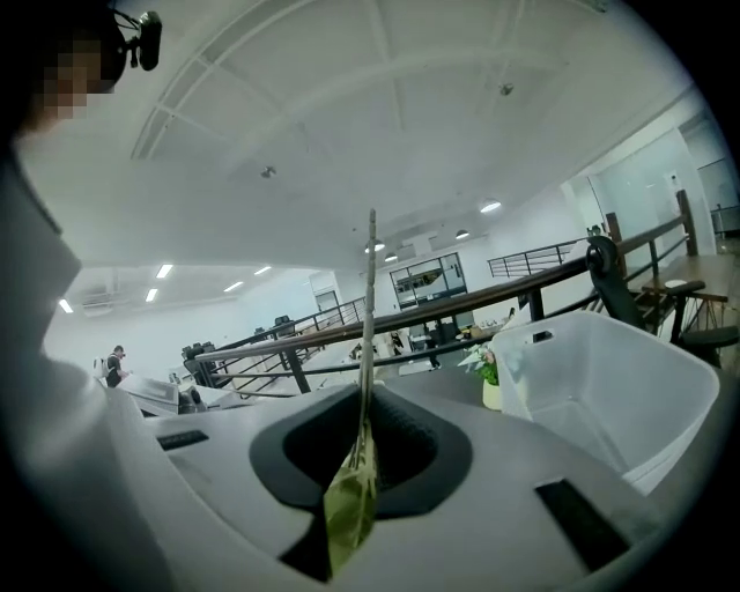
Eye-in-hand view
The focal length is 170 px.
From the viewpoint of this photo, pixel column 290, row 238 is 310.6 cm away.
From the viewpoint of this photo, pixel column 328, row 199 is 336.7 cm away.
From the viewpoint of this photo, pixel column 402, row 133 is 221.4 cm away.
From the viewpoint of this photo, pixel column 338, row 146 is 221.1 cm away.
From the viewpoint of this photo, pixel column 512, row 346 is 30.9 cm away.
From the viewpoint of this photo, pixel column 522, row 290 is 62.2 cm away.
